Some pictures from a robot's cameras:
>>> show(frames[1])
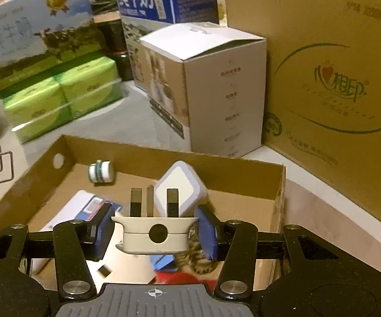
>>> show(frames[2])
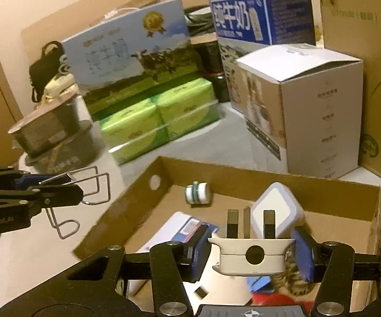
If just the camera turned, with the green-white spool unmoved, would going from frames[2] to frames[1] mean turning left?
No
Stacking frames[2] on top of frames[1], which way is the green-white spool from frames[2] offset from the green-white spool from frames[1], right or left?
Right
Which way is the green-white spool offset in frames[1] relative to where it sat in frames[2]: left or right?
Left
